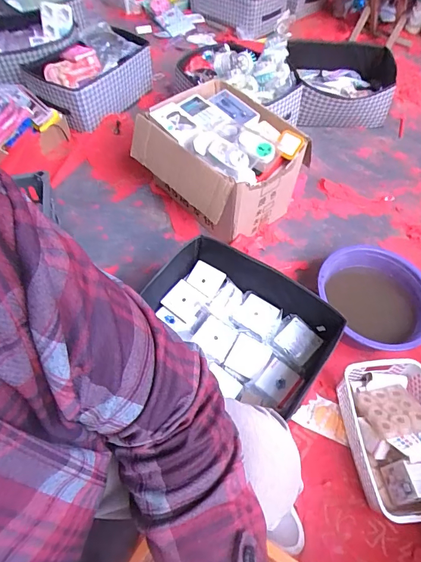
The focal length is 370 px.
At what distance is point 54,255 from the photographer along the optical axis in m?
0.204

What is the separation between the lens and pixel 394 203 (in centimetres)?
126.7

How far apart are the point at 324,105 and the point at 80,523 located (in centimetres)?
147.9

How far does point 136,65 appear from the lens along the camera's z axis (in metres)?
1.551

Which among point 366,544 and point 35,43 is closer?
point 366,544

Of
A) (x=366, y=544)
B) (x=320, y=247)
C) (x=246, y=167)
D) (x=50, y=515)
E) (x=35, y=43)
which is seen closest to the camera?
(x=50, y=515)

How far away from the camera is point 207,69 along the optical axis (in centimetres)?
148.2

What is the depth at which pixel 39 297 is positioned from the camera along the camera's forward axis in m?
0.186

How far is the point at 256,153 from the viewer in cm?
94.1

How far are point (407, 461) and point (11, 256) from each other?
2.625ft

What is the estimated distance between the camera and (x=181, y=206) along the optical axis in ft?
4.013

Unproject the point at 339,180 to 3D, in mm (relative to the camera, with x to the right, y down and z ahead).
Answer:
(457, -358, 1324)

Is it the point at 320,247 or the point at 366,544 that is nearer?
the point at 366,544

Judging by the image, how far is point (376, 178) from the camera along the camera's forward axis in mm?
1358

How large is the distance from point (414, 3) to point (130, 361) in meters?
2.090

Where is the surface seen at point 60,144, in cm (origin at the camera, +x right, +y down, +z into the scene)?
(-57.2, -52.2, 142.7)

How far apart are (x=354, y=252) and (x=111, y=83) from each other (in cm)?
112.6

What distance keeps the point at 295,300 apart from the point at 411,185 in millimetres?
799

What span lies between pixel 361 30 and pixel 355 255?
146.2 centimetres

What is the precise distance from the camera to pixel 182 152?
38.58 inches

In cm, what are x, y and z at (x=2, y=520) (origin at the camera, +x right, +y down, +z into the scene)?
(-12.7, 14.6, 22.8)

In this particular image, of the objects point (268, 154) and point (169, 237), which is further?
point (169, 237)

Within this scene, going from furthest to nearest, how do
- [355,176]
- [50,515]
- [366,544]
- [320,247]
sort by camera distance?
[355,176]
[320,247]
[366,544]
[50,515]
